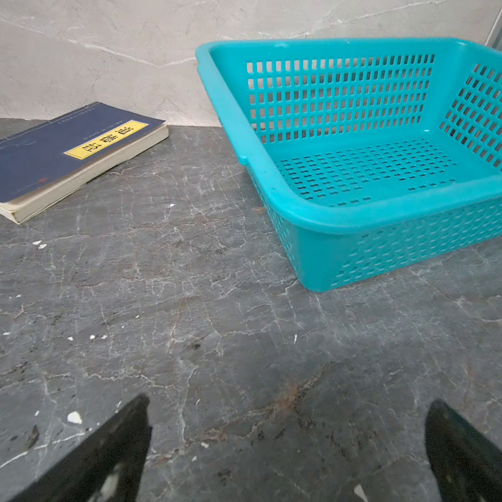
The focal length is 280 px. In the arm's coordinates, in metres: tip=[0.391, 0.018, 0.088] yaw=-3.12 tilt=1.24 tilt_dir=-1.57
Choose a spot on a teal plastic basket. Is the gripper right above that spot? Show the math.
Teal plastic basket: pixel (411, 147)
Spot straight below the gripper: (276, 461)
Error right in the image ~ 0.176 m
Error up in the image ~ 0.333 m
Image right, in the arm's axes = (cos(yaw), sin(yaw)) = (cos(-3.12), sin(-3.12)) = (-1.000, -0.022)
Image up, in the arm's axes = (-sin(yaw), cos(yaw)) = (0.022, -1.000)
Move = error right * image right + error up * image up = 0.176 * (-1.000, -0.022) + 0.333 * (0.022, -1.000) = (-0.169, -0.337) m
Target = tip + move = (0.391, 0.018) + (-0.169, -0.337) = (0.222, -0.319) m
Length of the move = sqrt((-0.169)**2 + (-0.337)**2) = 0.377 m
Lined up (within 0.02 m)? 0.377 >= 0.02, so no
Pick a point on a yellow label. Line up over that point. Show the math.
Yellow label: pixel (132, 126)
Spot straight below the gripper: (276, 461)
Error right in the image ~ -0.183 m
Error up in the image ~ 0.313 m
Image right, in the arm's axes = (cos(yaw), sin(yaw)) = (cos(-3.12), sin(-3.12)) = (-1.000, -0.022)
Image up, in the arm's axes = (-sin(yaw), cos(yaw)) = (0.022, -1.000)
Move = error right * image right + error up * image up = -0.183 * (-1.000, -0.022) + 0.313 * (0.022, -1.000) = (0.190, -0.309) m
Target = tip + move = (0.391, 0.018) + (0.190, -0.309) = (0.581, -0.291) m
Length of the move = sqrt(0.190**2 + (-0.309)**2) = 0.363 m
Lined up before the move (within 0.02 m)? 0.363 >= 0.02, so no
